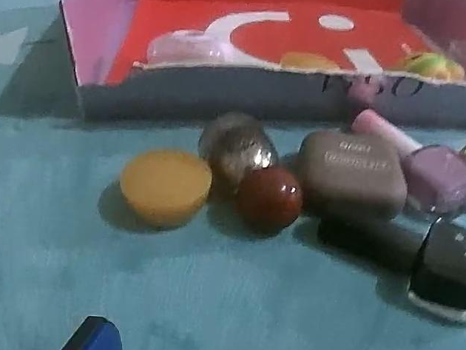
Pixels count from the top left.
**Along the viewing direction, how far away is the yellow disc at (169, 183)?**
about 17.9 centimetres

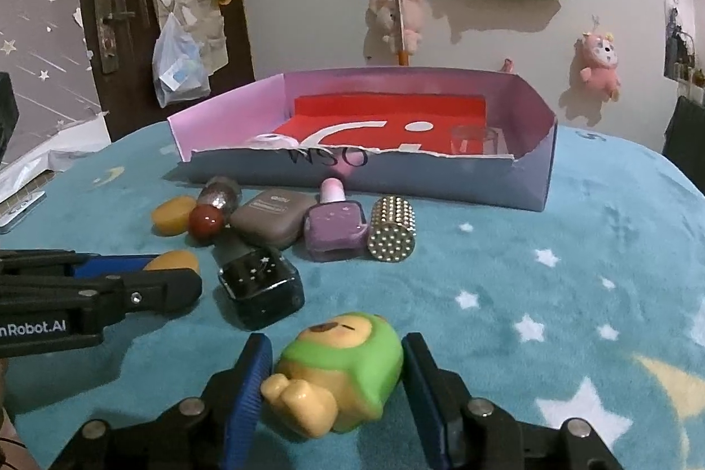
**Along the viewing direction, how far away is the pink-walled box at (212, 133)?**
about 33.5 centimetres

